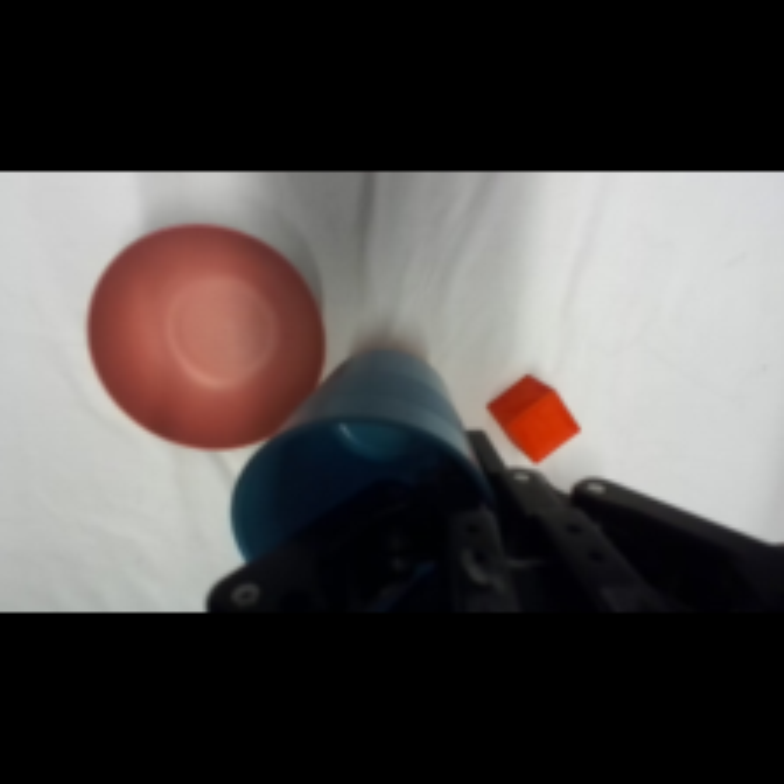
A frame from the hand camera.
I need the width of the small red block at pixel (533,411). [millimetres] 59 mm.
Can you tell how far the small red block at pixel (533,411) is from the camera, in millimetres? 397 mm.
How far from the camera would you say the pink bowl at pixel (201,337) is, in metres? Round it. 0.37 m.
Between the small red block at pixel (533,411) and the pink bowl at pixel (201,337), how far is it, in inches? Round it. 12 in.
